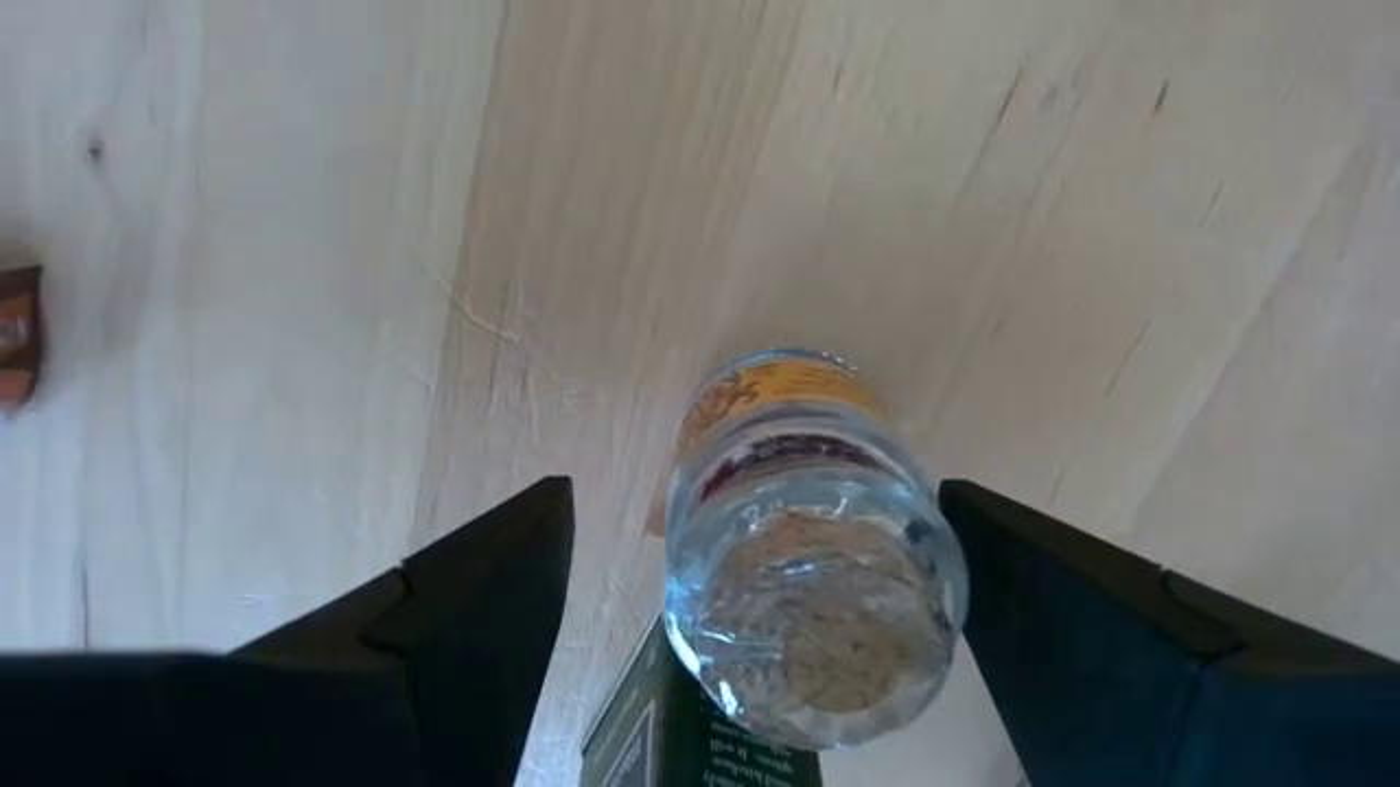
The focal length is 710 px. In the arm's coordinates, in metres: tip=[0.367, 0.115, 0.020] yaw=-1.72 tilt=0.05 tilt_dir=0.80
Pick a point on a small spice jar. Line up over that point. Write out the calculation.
Small spice jar: at (810, 556)
Going straight down, the gripper lands at: (764, 510)
Offset right in the image ≈ 0.004 m
Offset up in the image ≈ 0.010 m (measured in the arm's xy plane; from this camera angle, the point appears below the landing spot)
Image right, in the arm's axes = (cos(yaw), sin(yaw)) = (cos(-1.72), sin(-1.72)) = (-0.149, -0.989)
Image up, in the arm's axes = (-sin(yaw), cos(yaw)) = (0.989, -0.149)
Move = offset right × image right + offset up × image up = 0.004 × (-0.149, -0.989) + 0.010 × (0.989, -0.149) = (0.009, -0.005) m
Goal = tip + move = (0.367, 0.115) + (0.009, -0.005) = (0.376, 0.110) m
Length of the move = √(0.009² + (-0.005)²) = 0.010 m
Lined up already (within 0.02 m)? 0.010 < 0.02, so yes
